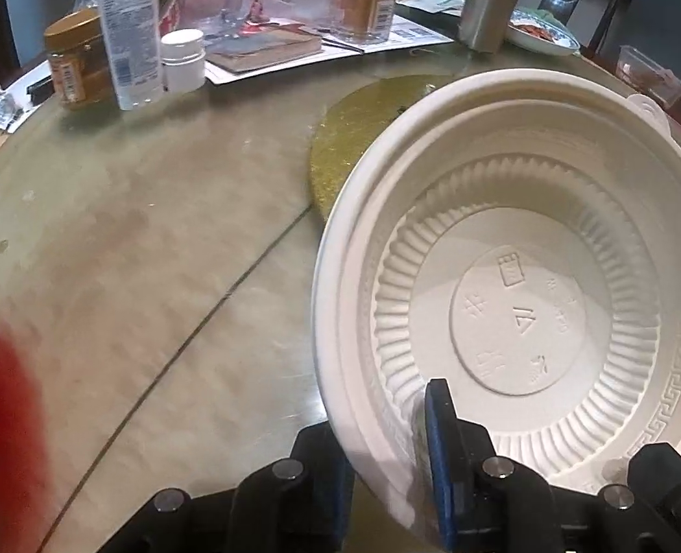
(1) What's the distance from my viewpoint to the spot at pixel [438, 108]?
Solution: 10.1 cm.
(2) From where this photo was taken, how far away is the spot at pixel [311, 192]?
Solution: 25.2 cm.
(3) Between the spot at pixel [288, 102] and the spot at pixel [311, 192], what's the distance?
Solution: 14.2 cm.
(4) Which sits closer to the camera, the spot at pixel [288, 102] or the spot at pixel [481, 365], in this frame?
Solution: The spot at pixel [481, 365].
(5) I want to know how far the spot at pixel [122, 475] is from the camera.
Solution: 15.9 cm.
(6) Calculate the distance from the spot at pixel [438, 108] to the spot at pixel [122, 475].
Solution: 20.5 cm.
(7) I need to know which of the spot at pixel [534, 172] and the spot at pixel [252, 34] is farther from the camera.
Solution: The spot at pixel [252, 34].
